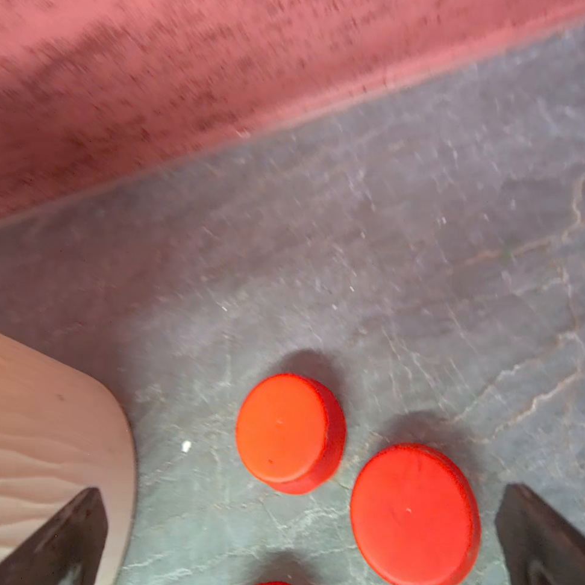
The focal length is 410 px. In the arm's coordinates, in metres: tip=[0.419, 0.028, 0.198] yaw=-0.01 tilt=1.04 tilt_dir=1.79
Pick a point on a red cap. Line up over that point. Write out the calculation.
Red cap: pixel (411, 506)
Spot straight below the gripper: (401, 532)
Offset right in the picture ≈ 0.007 m
Offset up in the picture ≈ 0.011 m
Picture right, in the arm's axes = (cos(yaw), sin(yaw)) = (cos(-0.01), sin(-0.01)) = (1.000, -0.010)
Picture up, in the arm's axes = (-sin(yaw), cos(yaw)) = (0.010, 1.000)
Move = offset right · picture right + offset up · picture up = 0.007 · (1.000, -0.010) + 0.011 · (0.010, 1.000) = (0.007, 0.011) m
Goal = tip + move = (0.419, 0.028) + (0.007, 0.011) = (0.426, 0.039) m
Distance to move = √(0.007² + 0.011²) = 0.013 m
Lined up before the move (within 0.02 m)? 0.013 < 0.02, so yes
